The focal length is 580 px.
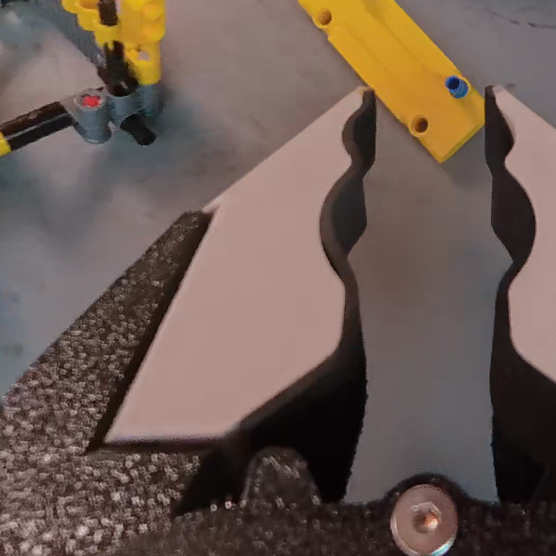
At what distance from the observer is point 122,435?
75 millimetres

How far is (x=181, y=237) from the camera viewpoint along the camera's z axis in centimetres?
9.7

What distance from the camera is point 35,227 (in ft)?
0.612

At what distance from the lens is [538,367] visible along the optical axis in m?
0.068

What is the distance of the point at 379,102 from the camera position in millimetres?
178

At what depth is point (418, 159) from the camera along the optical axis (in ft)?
0.565

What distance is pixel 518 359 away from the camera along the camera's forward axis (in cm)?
7.0

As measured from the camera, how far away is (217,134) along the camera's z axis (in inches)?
7.23

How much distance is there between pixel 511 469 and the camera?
0.155 metres
